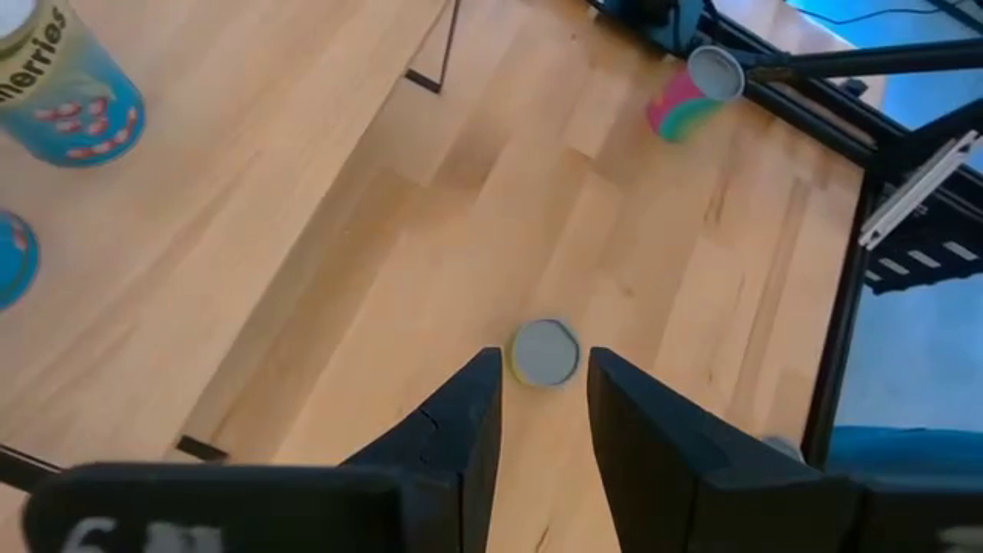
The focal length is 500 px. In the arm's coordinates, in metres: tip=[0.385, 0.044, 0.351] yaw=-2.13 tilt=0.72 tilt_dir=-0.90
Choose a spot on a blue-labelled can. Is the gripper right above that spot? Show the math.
Blue-labelled can: at (19, 243)
Where the gripper would land: (394, 428)
Error right in the picture ≈ -0.215 m
Error up in the picture ≈ 0.086 m
Picture right, in the arm's axes = (cos(yaw), sin(yaw)) = (cos(-2.13), sin(-2.13)) = (-0.531, -0.848)
Picture up, in the arm's axes = (-sin(yaw), cos(yaw)) = (0.848, -0.531)
Move = error right · picture right + error up · picture up = -0.215 · (-0.531, -0.848) + 0.086 · (0.848, -0.531) = (0.187, 0.137) m
New position = tip + move = (0.385, 0.044) + (0.187, 0.137) = (0.572, 0.181) m
Distance to move = √(0.187² + 0.137²) = 0.232 m
Lined up (within 0.02 m)? 0.232 ≥ 0.02, so no
